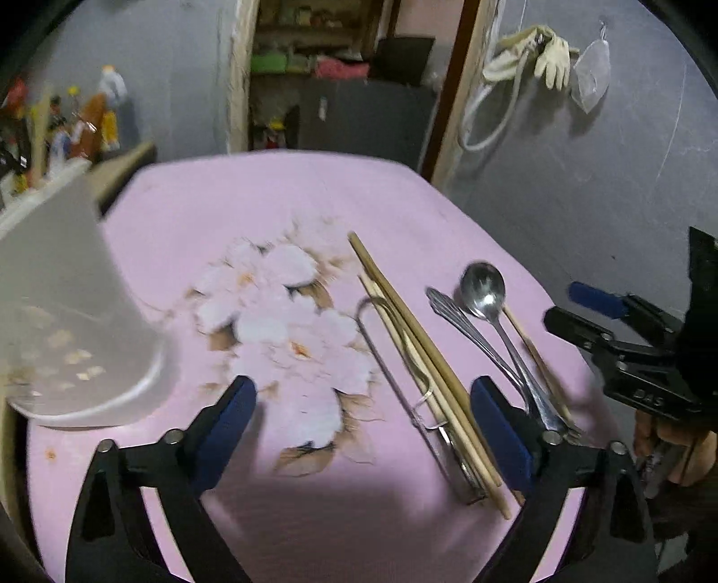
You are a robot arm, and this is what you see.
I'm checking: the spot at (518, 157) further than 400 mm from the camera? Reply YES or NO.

YES.

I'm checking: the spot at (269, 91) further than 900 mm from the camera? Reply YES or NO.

YES.

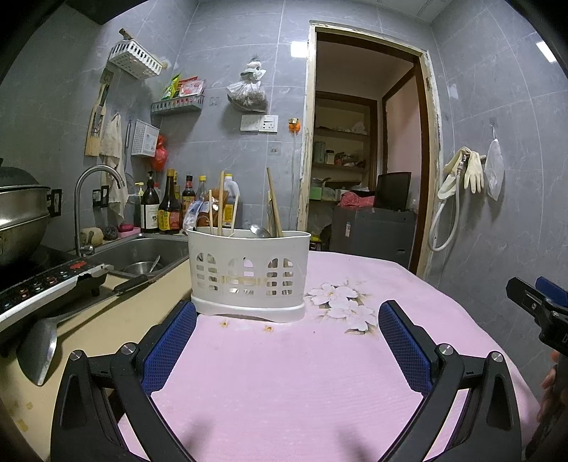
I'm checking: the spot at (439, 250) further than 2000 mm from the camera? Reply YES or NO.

NO.

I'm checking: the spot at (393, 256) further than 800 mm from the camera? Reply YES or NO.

YES.

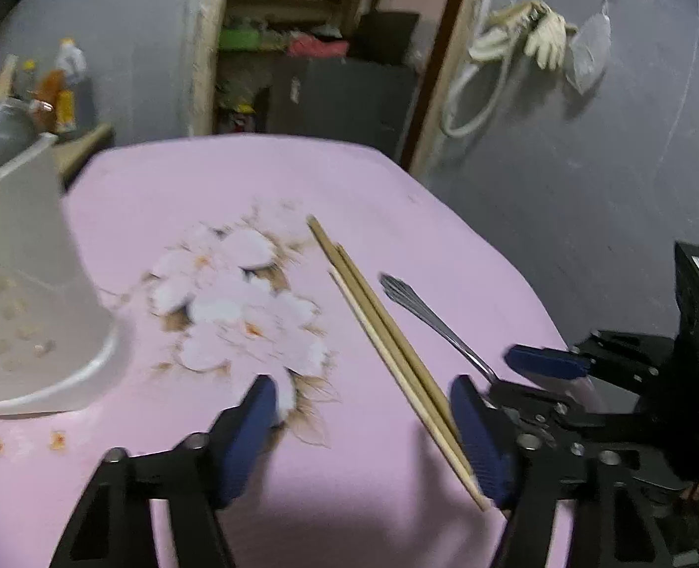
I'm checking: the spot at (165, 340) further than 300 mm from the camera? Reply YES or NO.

NO.

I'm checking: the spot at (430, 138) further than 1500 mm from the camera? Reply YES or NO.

NO.

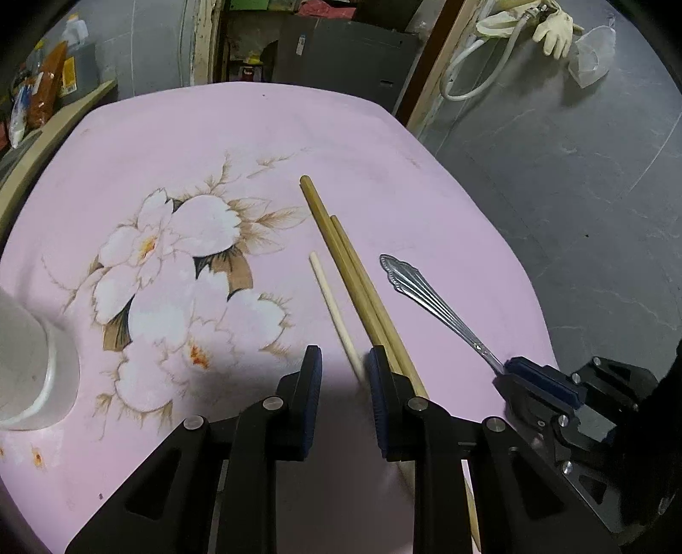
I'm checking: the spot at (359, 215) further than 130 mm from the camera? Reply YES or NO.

YES.

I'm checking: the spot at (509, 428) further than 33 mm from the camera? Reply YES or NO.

YES.

